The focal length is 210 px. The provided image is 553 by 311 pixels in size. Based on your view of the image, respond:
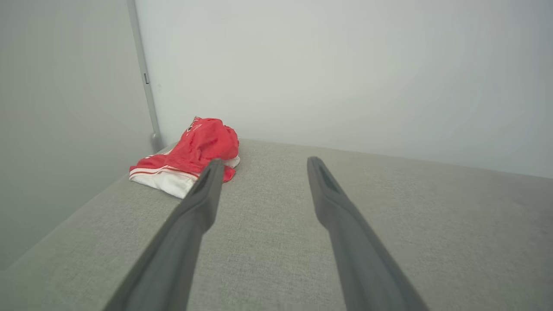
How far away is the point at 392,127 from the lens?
0.662 metres

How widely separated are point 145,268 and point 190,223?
0.018 m

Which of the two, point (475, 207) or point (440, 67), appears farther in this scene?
point (440, 67)

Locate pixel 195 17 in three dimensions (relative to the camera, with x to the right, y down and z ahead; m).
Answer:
(-0.242, -0.405, 0.635)

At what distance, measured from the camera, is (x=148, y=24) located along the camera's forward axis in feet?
2.193

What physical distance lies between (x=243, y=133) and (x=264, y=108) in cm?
12.4

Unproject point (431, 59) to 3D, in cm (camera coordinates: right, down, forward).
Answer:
(43.5, -25.0, 56.8)

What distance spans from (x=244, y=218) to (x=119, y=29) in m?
0.700

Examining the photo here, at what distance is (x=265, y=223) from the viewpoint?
28.1 cm

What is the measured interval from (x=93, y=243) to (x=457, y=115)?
0.883m

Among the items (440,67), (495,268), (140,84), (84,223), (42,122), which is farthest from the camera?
(140,84)

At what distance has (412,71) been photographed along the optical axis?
589 mm

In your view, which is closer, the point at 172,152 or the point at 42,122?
the point at 172,152

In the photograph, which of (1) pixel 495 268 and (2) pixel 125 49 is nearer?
(1) pixel 495 268

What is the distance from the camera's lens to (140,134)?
2.472 ft

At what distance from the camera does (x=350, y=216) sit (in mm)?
69

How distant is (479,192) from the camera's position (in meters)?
0.362

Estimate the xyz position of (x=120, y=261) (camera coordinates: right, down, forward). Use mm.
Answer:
(-175, 129, 232)

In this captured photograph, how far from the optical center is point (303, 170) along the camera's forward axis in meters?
0.405

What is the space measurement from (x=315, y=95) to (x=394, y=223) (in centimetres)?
47.0

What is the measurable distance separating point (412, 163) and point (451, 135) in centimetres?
30.9

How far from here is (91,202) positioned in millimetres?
329

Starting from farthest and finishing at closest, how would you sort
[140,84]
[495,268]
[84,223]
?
[140,84]
[84,223]
[495,268]
